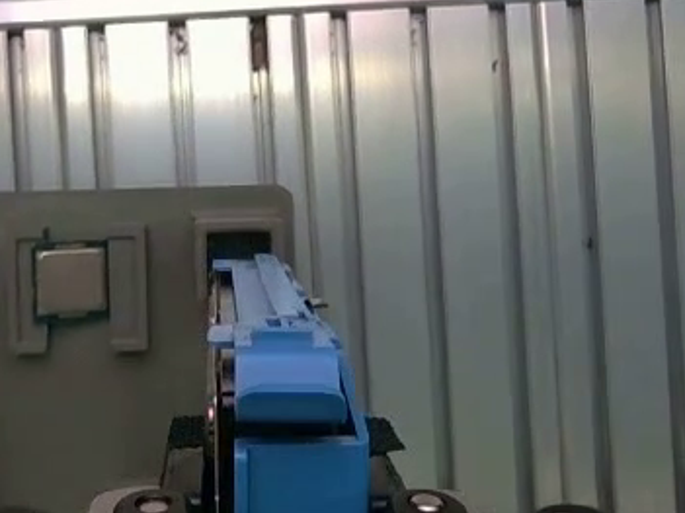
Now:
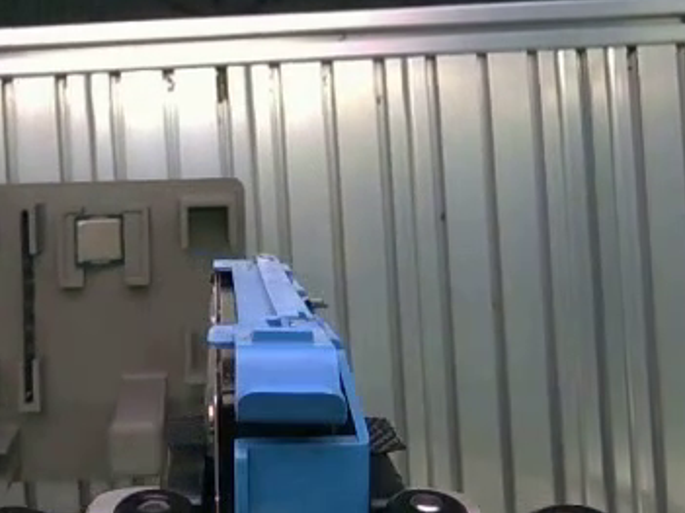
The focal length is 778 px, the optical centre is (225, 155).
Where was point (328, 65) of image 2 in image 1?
[420, 14]
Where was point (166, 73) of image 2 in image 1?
[175, 25]
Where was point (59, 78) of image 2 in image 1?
[13, 35]
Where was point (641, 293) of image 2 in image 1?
out of view
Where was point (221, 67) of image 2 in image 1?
[258, 16]
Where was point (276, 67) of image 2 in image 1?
[340, 17]
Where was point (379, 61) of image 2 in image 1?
[496, 8]
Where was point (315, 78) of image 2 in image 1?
[400, 34]
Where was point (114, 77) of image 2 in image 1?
[95, 32]
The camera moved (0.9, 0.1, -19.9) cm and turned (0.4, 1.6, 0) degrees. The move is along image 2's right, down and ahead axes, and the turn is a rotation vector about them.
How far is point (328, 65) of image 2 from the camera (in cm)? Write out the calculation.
Match in image 1: (420, 14)
Lens distortion: small
With the camera's turn undone = (420, 14) rotated by (-0.4, -1.6, 0) degrees = (397, 21)
Shift in x = 397 - 328 = 69 px
Pixels from centre = 397 - 225 = 172 px
Depth = (focal length · move right - pixels from centre · move ahead) / shift = (778 · 0.9 - 172 · (-19.9)) / 69 = (700.2 - (-3422.8)) / 69 = 4123 / 69 = 59.8 cm
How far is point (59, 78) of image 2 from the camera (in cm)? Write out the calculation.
Match in image 1: (13, 35)
Lens distortion: small
With the camera's turn undone = (13, 35) rotated by (-0.4, -1.6, 0) degrees = (-10, 40)
Shift in x = -10 - 59 = -69 px
Pixels from centre = -10 - 225 = -235 px
Depth = (focal length · move right - pixels from centre · move ahead) / shift = (778 · 0.9 - (-235) · (-19.9)) / (-69) = (700.2 - 4676.5) / (-69) = -3976.3 / (-69) = 57.6 cm
